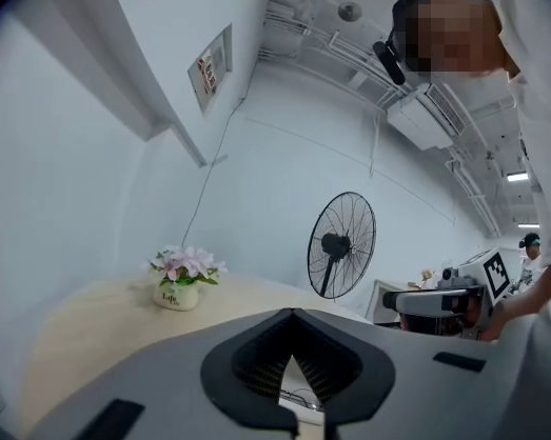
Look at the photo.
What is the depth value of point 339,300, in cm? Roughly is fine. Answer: Estimated at 177 cm.
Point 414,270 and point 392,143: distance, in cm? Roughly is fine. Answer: They're about 214 cm apart.
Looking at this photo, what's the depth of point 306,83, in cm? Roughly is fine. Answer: 175 cm.
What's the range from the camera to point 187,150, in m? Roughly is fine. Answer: The camera is 1.07 m from point 187,150.
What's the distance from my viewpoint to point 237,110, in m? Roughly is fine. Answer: Point 237,110 sits about 1.60 m away.
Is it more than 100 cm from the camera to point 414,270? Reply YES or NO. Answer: YES
